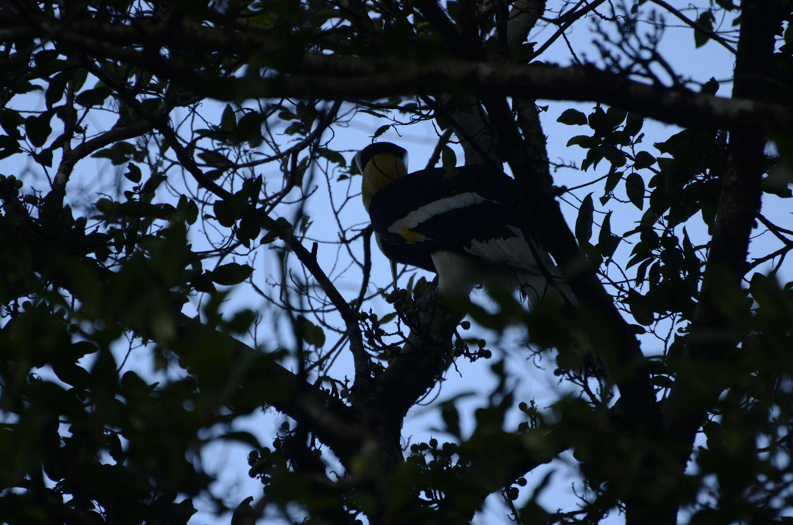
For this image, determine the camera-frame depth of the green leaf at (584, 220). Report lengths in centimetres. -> approximately 193.7 centimetres
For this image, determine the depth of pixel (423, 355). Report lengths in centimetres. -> approximately 212.1 centimetres
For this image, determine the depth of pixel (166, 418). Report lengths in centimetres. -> approximately 116.6 centimetres
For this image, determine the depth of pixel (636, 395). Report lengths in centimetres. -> approximately 156.3 centimetres
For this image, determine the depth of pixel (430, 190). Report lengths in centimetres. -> approximately 282.9 centimetres
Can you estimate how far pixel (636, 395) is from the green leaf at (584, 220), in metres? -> approximately 0.514 metres
